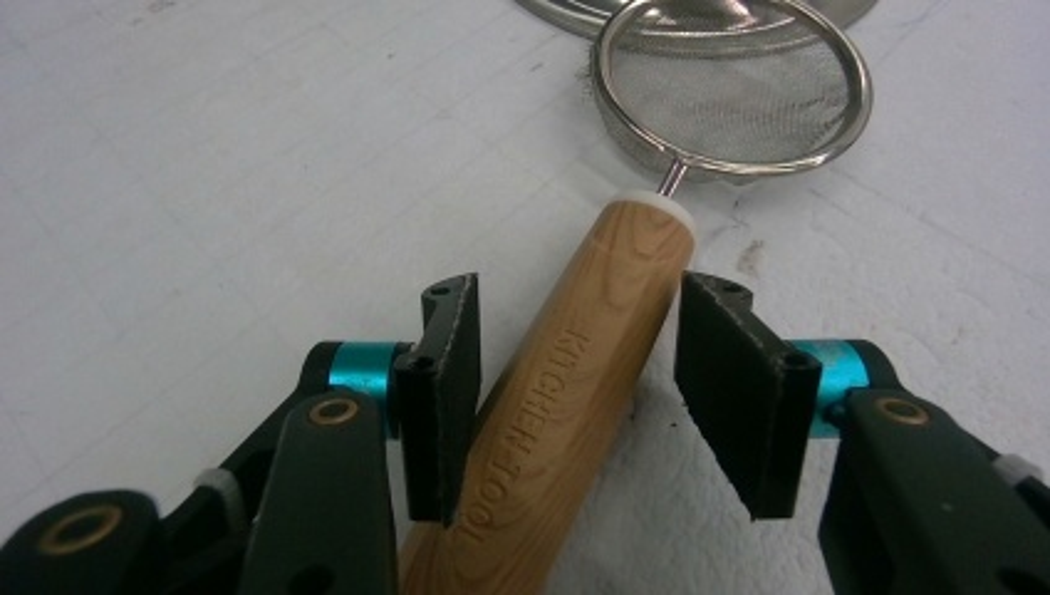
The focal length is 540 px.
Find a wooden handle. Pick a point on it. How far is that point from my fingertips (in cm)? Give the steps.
Where the fingertips would meet: pixel (566, 328), depth: about 11.2 cm
Wooden handle: pixel (555, 405), depth: about 9.0 cm
Forward = object depth - fingertip depth = 9.0 - 11.2 = -2.2 cm
Right of the fingertips: about -0.3 cm
Down from the fingertips: about 1.2 cm
Total distance = sqrt(forward^2 + right^2 + down^2) = sqrt((-2.2)^2 + (-0.3)^2 + 1.2^2) = 2.5 cm
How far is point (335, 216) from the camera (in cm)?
13.3
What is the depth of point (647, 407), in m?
0.109
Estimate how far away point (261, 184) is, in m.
0.138
